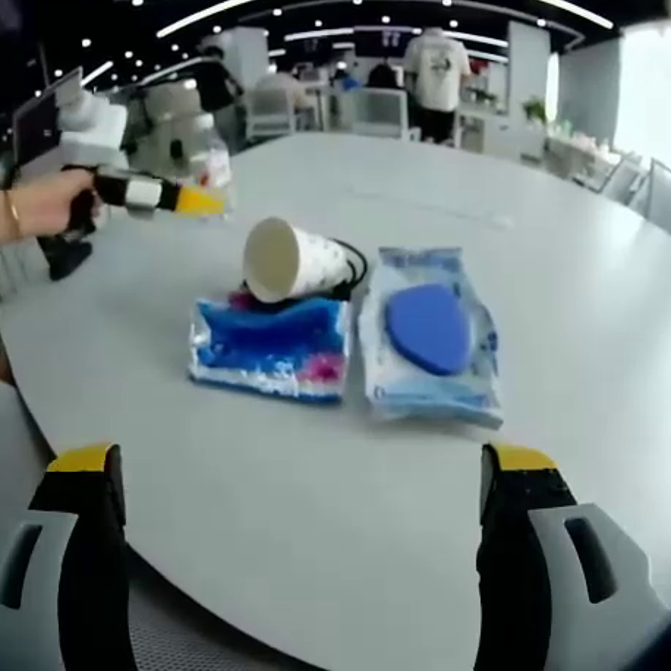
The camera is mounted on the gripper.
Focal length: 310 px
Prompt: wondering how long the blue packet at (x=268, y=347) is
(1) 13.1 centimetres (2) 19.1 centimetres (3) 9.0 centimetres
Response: 1

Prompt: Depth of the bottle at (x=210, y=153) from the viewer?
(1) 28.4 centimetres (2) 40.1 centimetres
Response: 2

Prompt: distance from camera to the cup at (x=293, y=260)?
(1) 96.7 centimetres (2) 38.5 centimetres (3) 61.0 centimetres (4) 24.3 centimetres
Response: 4

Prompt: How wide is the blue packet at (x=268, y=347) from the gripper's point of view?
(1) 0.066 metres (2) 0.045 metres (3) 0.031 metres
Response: 1

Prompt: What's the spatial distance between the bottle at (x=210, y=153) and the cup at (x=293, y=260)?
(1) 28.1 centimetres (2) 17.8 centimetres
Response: 1

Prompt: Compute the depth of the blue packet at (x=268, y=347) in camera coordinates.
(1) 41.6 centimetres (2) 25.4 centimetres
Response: 2

